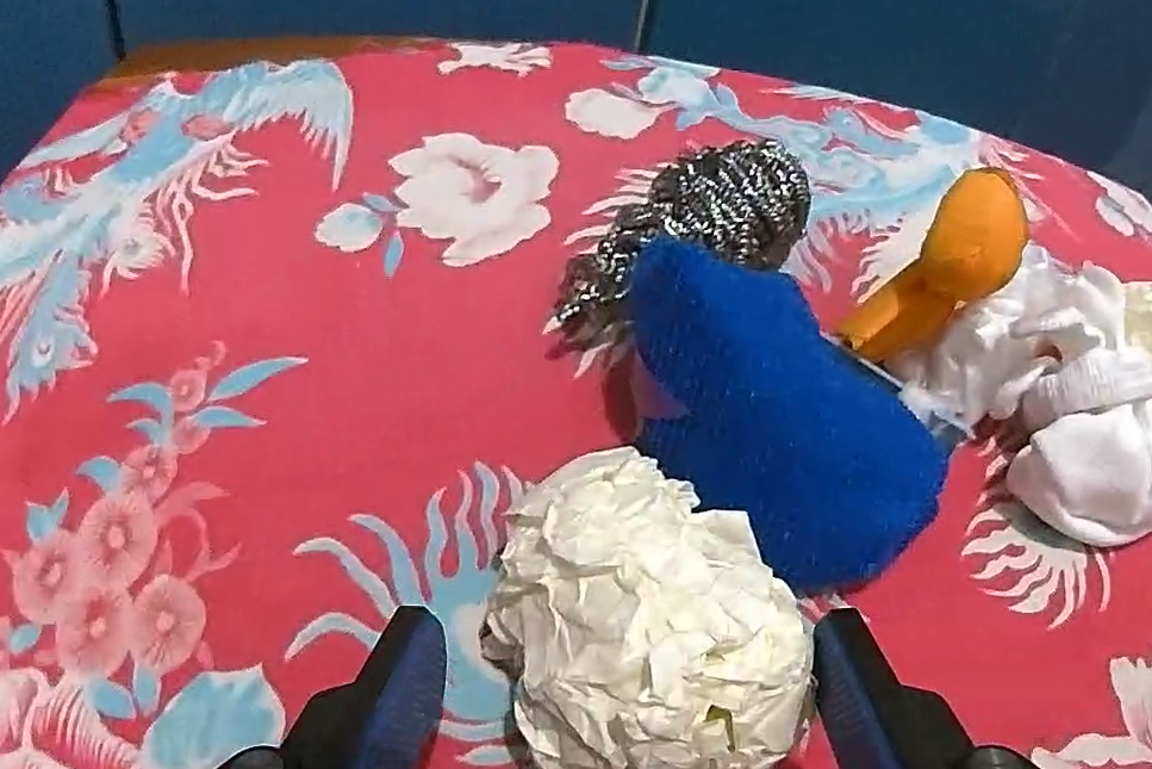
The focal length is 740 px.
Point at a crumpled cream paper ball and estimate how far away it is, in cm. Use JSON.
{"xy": [651, 651], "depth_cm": 10.2}
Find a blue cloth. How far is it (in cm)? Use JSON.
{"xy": [770, 399], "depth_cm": 14.7}
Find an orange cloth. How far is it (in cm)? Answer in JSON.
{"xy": [959, 258], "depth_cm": 15.9}
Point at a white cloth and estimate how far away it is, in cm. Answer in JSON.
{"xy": [1091, 448], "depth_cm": 16.2}
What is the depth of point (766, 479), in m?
0.150
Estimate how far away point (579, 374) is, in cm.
19.1
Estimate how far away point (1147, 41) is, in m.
0.640
